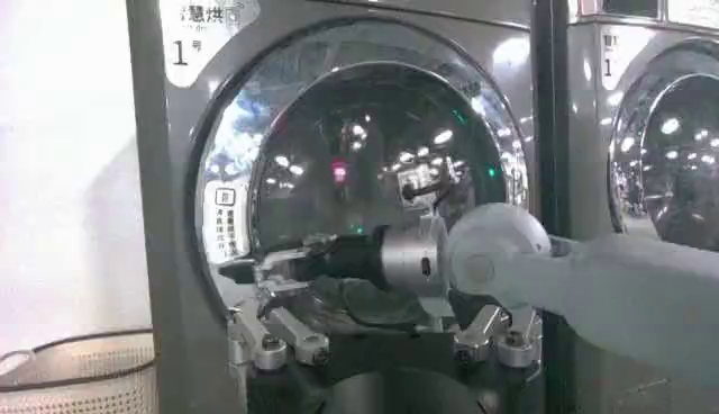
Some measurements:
Q: What's the additional depth of the dryer door located at (360,191) compared with the point at (240,185)? Give it in mm. No need to be exact. Number only.
A: 87
Q: What's the camera's distance to the point at (194,298)? Give it in mm. No need to be exact. Number only.
A: 507
Q: Distance from camera to the point at (281,53): does it exceed 300 mm? Answer yes or no.
A: yes
Q: The point at (214,38) is less than 210 mm from camera, true? Answer yes or no.
A: no
Q: From this vantage point, how far off is the point at (161,46)? Give it in mm. No need to be exact. Number only.
A: 480
Q: Please tell me the depth of the point at (385,87) as seen from the camera. Give it in mm. No need to be exact. Number only.
A: 595
Q: Estimate depth: the point at (677,144). Give it in mm. No need to be exact. Number only.
A: 807
